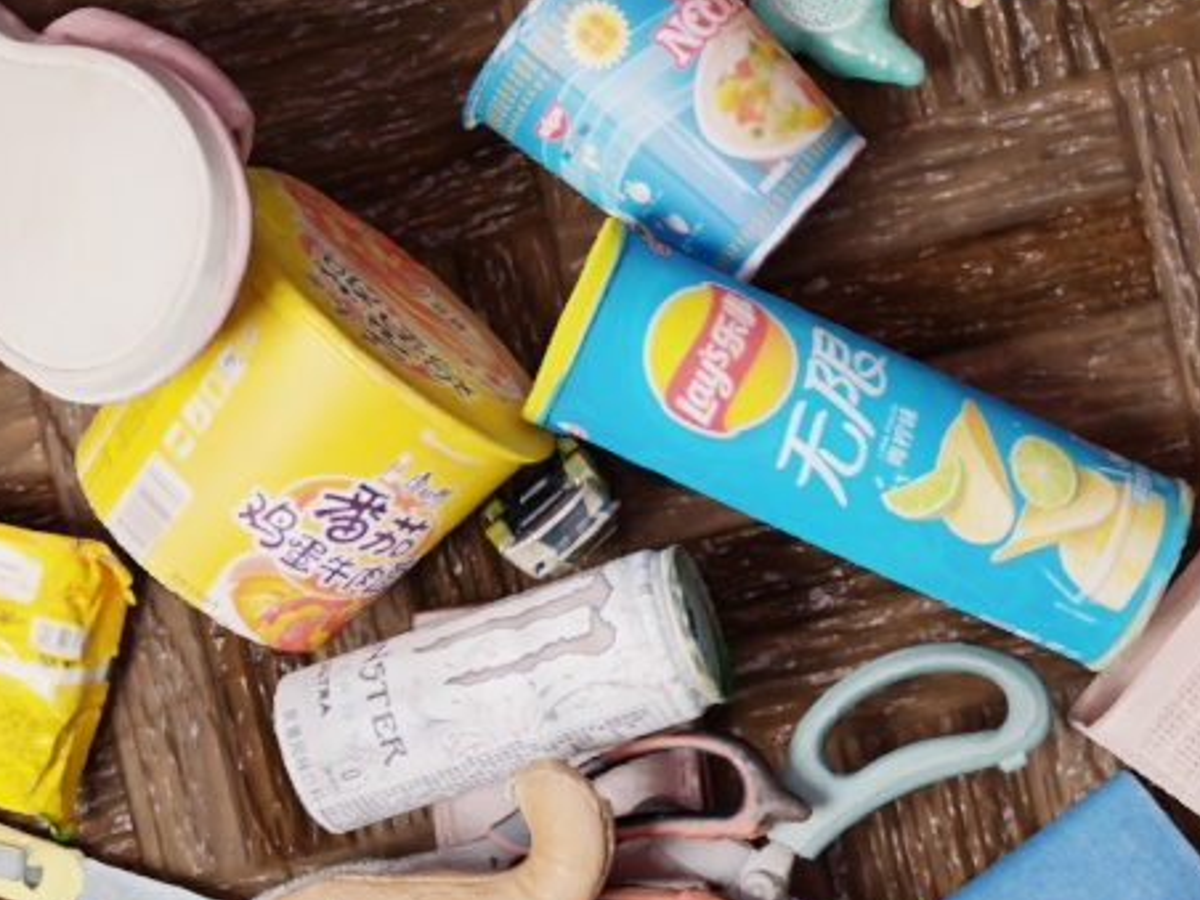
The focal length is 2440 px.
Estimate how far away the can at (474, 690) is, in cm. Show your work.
Opposite edges: (284, 759), (718, 621)
Actual span across the line of sight ≈ 15.2 cm
Span in pixels = √((718 - 284)² + (759 - 621)²) = 455 px
Depth = focal length · actual span / span in pixels = 2440 · 15.2 / 455 = 81.5 cm
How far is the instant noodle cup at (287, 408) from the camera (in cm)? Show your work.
Opposite edges: (431, 270), (183, 601)
Actual span across the line of sight ≈ 13.8 cm
Span in pixels = √((431 - 183)² + (601 - 270)²) = 414 px
Depth = focal length · actual span / span in pixels = 2440 · 13.8 / 414 = 81.3 cm
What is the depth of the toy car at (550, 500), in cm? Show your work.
Opposite edges: (501, 554), (600, 473)
Actual span across the line of sight ≈ 4.4 cm
Span in pixels = √((600 - 501)² + (554 - 473)²) = 128 px
Depth = focal length · actual span / span in pixels = 2440 · 4.4 / 128 = 83.9 cm
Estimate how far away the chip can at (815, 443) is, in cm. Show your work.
Opposite edges: (561, 316), (1170, 582)
Actual span across the line of sight ≈ 21.7 cm
Span in pixels = √((1170 - 561)² + (582 - 316)²) = 665 px
Depth = focal length · actual span / span in pixels = 2440 · 21.7 / 665 = 79.6 cm
